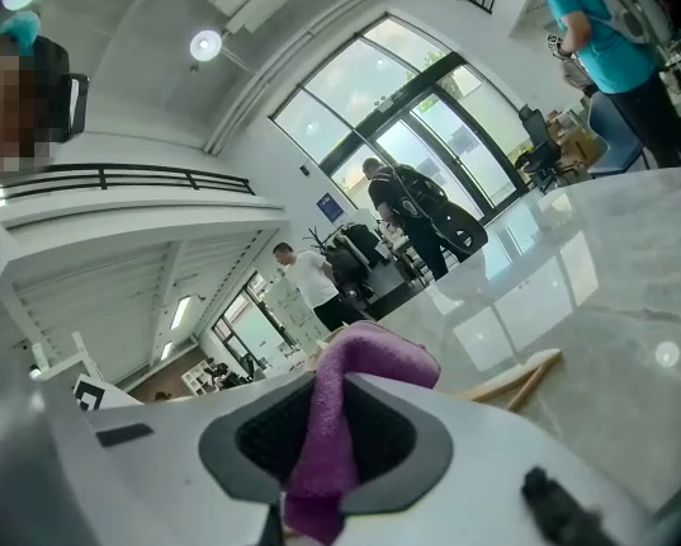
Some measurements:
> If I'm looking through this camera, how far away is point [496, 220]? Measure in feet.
8.6 ft
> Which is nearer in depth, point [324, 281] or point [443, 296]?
point [443, 296]
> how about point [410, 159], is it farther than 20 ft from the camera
no
